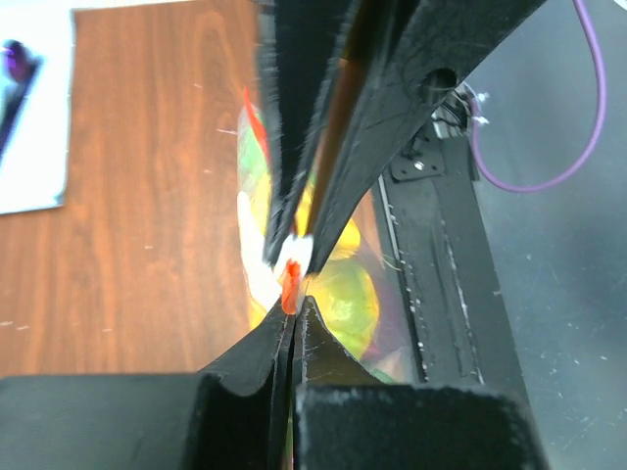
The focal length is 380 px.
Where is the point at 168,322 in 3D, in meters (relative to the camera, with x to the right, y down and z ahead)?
(-0.177, 0.099, 0.447)

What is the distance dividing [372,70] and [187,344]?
0.425 metres

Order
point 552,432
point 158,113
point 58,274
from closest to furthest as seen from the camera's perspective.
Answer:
1. point 552,432
2. point 58,274
3. point 158,113

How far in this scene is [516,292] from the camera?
0.460m

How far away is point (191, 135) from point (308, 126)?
0.454m

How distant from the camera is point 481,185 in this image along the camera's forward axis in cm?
49.2

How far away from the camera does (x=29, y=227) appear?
0.470 metres

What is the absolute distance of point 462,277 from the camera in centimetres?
46.3

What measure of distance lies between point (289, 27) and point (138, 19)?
1.982 ft

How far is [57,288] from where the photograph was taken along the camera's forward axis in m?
0.453

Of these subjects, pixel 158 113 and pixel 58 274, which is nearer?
pixel 58 274

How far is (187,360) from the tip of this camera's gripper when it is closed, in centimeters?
34.3

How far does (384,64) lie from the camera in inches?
3.26

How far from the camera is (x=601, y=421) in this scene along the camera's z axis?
42.7cm

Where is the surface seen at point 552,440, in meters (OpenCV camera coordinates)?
(0.259, 0.225, 0.421)

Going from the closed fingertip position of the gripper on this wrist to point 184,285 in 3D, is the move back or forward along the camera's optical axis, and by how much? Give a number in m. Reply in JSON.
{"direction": "forward", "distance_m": 0.309}

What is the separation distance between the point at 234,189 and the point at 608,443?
0.524 metres

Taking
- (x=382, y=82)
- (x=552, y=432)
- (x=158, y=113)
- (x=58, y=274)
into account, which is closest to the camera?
(x=382, y=82)

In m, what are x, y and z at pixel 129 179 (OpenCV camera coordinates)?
(-0.245, -0.075, 0.489)

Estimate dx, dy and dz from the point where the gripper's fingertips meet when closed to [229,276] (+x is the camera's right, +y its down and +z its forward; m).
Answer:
(-0.101, 0.022, 0.313)

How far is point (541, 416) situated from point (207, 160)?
50.5cm

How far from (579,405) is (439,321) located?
7.11 inches

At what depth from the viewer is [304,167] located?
0.351 feet

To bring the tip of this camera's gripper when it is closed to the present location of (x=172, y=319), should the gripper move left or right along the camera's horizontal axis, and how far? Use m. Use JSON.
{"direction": "left", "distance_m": 0.165}

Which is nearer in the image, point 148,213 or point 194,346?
point 194,346

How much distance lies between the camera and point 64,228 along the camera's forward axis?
1.545 ft
